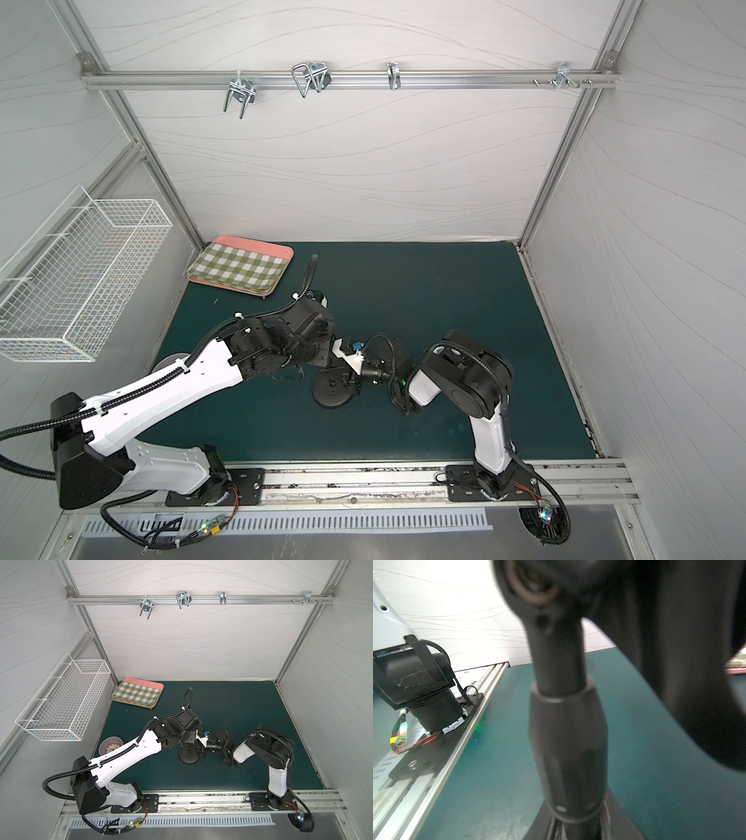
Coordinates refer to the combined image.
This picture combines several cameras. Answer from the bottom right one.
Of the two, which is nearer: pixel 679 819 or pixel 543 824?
pixel 543 824

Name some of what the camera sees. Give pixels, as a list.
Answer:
- rod (565,729)

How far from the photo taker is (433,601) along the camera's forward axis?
0.505 m

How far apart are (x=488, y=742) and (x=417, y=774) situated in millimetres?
97

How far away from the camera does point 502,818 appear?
0.184 metres

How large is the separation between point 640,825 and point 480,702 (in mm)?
378

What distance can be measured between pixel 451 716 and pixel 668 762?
13.92 inches

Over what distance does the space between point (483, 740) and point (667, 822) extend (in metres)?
0.285

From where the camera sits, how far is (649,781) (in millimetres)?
179

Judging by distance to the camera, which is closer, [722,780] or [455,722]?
[722,780]

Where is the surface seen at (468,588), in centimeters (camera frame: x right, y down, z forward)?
(-26.2, -30.6, 48.3)

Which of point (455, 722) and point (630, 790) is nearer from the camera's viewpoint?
point (630, 790)

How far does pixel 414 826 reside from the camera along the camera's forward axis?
0.198 metres

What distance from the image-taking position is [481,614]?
0.517 metres

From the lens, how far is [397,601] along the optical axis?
0.510 metres

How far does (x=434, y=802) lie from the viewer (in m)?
0.219

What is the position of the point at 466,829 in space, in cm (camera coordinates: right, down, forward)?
(-10.0, 13.1, 18.4)

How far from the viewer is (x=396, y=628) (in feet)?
0.743
